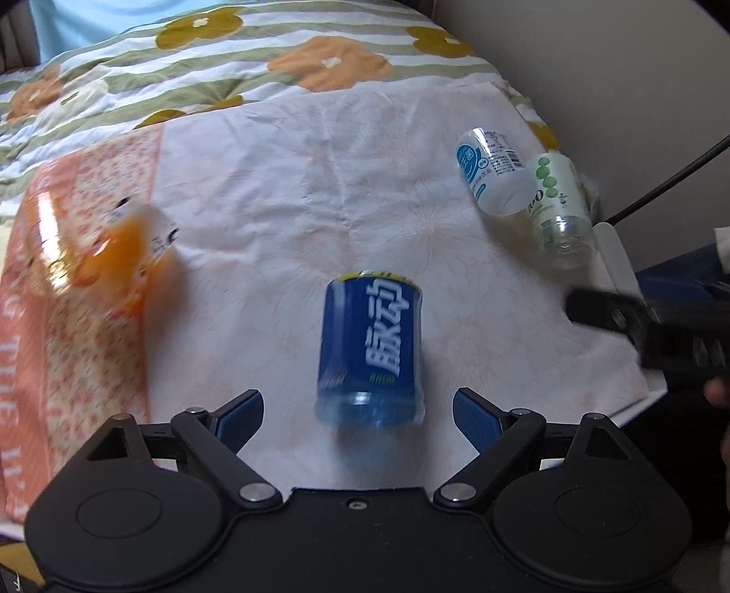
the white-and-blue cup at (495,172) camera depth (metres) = 0.26
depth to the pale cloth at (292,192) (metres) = 0.28
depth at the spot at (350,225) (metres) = 0.28
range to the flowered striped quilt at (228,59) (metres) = 0.60
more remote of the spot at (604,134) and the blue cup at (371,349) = spot at (604,134)
